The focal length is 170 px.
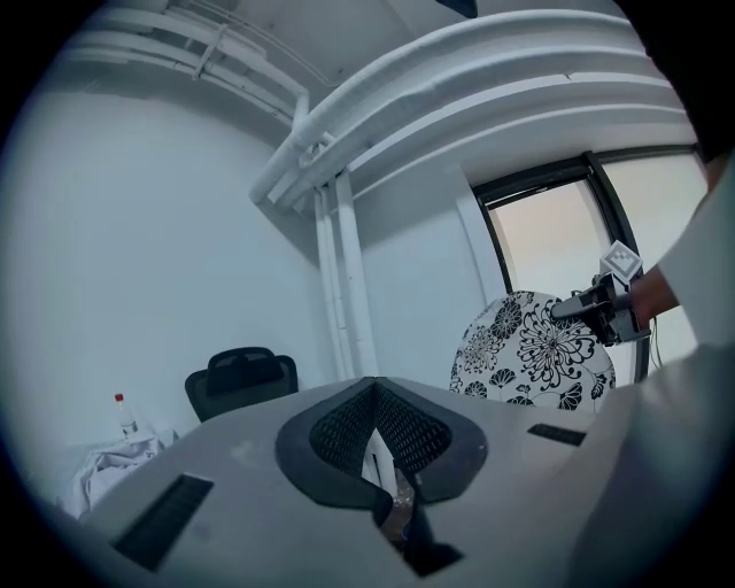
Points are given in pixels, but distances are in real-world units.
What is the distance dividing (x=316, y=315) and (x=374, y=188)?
0.909 meters

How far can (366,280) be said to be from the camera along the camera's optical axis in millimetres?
1031

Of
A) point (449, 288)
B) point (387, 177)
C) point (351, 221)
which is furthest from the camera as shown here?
point (387, 177)

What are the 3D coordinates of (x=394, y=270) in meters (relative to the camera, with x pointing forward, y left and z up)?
(0.933, -0.128, 0.122)

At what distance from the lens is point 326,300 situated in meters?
0.897

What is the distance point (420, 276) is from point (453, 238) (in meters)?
0.242

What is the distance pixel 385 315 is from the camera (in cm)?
95.5

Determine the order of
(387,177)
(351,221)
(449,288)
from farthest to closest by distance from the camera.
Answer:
(387,177)
(351,221)
(449,288)

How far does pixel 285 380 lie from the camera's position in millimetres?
731

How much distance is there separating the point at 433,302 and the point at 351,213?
625 mm

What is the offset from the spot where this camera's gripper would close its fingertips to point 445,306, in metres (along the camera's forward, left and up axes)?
(0.669, -0.341, -0.009)

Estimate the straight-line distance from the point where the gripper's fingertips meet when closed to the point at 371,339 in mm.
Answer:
705

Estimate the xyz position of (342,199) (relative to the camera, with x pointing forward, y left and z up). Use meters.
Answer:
(0.874, 0.153, 0.513)

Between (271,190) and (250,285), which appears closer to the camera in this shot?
(250,285)

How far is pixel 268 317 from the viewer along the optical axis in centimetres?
85.0

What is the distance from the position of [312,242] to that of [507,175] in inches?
55.93

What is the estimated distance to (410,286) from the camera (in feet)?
2.886

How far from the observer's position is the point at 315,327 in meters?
1.082

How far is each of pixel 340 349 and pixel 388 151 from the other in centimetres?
113.5

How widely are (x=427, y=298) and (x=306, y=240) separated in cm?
93.4

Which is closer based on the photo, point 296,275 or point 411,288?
point 411,288

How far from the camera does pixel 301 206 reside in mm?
1153

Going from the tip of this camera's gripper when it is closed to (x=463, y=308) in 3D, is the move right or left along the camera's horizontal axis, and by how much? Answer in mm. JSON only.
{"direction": "right", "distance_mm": 412}

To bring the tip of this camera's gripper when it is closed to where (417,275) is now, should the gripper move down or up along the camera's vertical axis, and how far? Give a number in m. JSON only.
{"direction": "up", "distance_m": 0.144}

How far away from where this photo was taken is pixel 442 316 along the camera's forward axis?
2.567 ft

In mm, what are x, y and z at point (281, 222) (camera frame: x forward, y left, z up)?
(1056, 604, 481)
